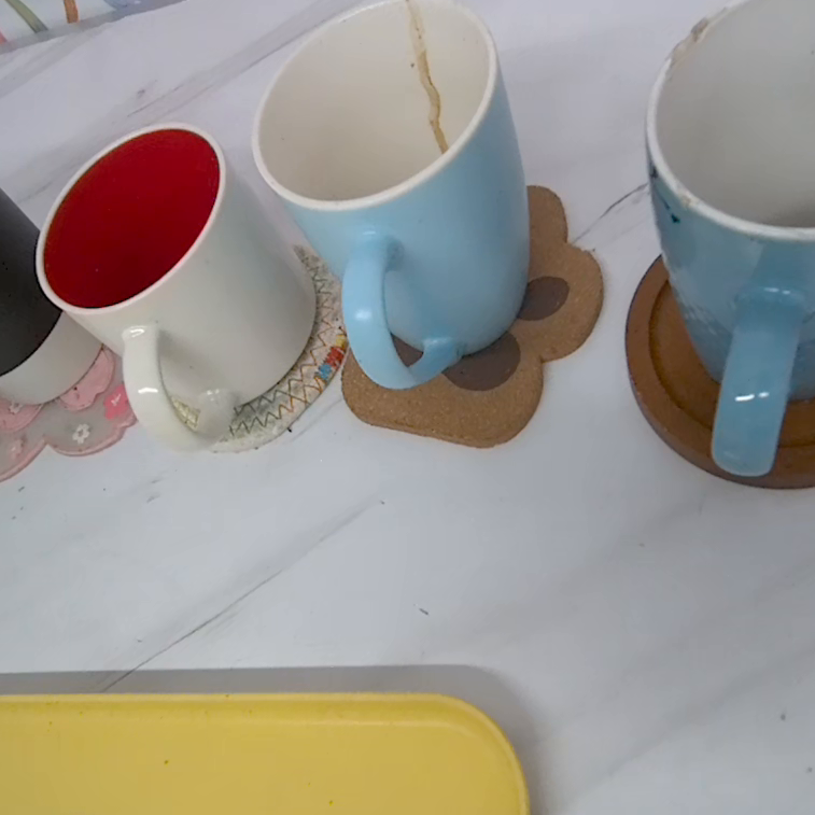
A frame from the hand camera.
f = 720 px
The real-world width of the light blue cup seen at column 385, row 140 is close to 72 millimetres.
